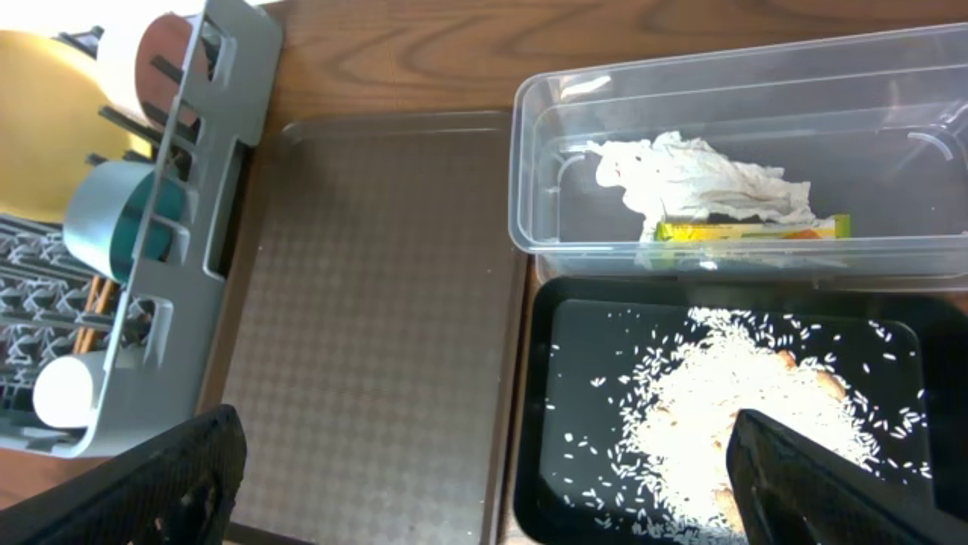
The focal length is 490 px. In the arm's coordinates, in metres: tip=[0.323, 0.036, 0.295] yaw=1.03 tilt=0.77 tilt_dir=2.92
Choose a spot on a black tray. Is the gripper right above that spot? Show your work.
Black tray: pixel (926, 323)
Going straight down, the gripper lands at: (595, 428)
Gap right in the image ≈ 0.221 m
Gap up in the image ≈ 0.069 m
Image right, in the arm's axes = (cos(yaw), sin(yaw)) = (cos(1.03), sin(1.03)) = (0.515, 0.857)
Image up, in the arm's axes = (-sin(yaw), cos(yaw)) = (-0.857, 0.515)
Move = gap right * image right + gap up * image up = 0.221 * (0.515, 0.857) + 0.069 * (-0.857, 0.515) = (0.055, 0.225) m
New position = tip + move = (0.323, 0.036) + (0.055, 0.225) = (0.378, 0.261) m
Length of the move = sqrt(0.055^2 + 0.225^2) = 0.232 m
Lined up (within 0.02 m)? 0.232 >= 0.02, so no
